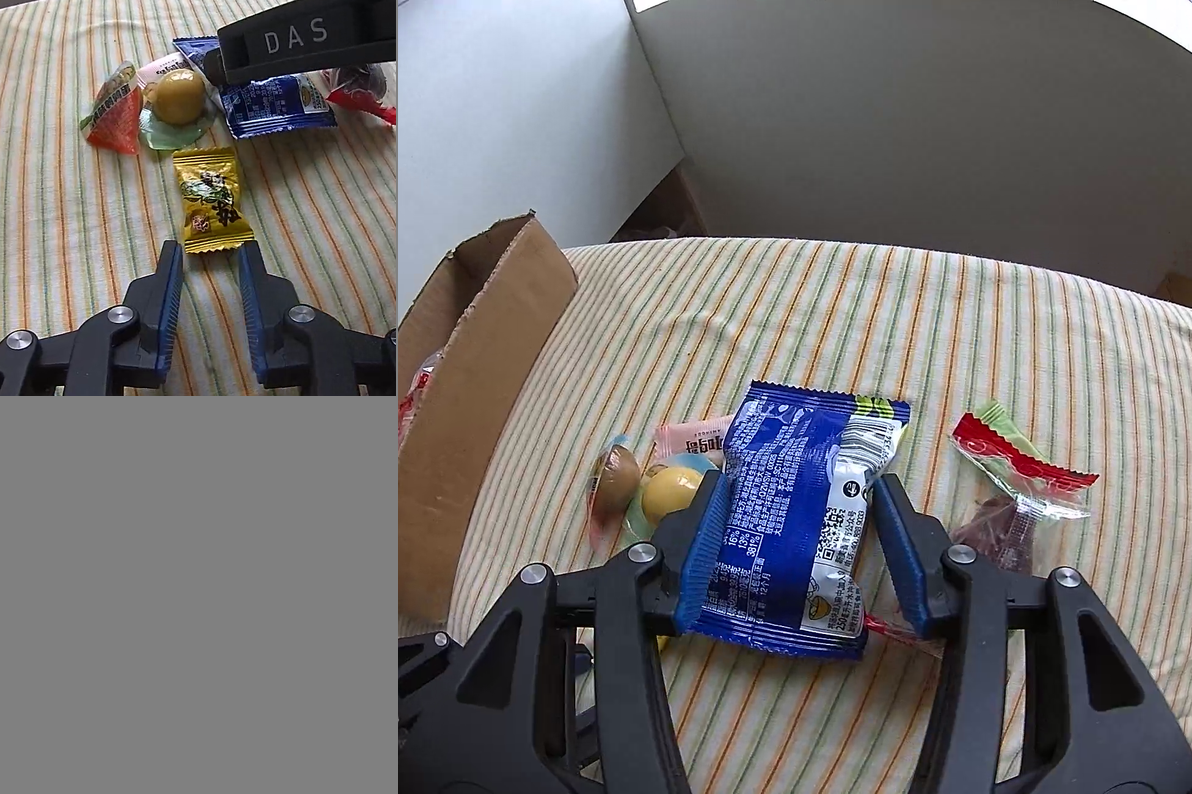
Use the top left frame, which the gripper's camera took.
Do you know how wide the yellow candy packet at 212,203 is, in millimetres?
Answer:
Best guess: 24 mm.
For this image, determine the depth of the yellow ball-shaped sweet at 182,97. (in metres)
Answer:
It's roughly 0.155 m from the lens.
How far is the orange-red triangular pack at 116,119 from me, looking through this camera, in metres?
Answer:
That's 0.143 m.
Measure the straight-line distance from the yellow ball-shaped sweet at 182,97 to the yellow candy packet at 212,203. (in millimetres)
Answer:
They're about 54 mm apart.
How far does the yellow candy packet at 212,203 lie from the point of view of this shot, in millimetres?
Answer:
I'd estimate 132 mm.
